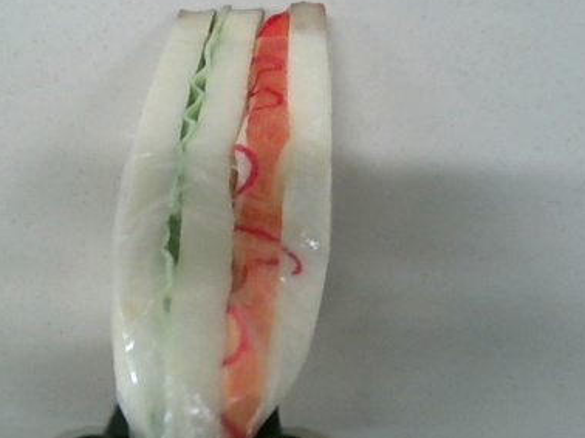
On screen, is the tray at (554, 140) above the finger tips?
yes
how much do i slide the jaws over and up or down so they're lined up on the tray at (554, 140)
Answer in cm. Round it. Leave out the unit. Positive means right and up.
(12, 7)
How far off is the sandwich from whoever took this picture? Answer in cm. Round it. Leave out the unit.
13
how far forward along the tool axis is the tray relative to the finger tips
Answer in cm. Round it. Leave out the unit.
5
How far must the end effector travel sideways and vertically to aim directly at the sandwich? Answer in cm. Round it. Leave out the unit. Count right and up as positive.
(1, 5)
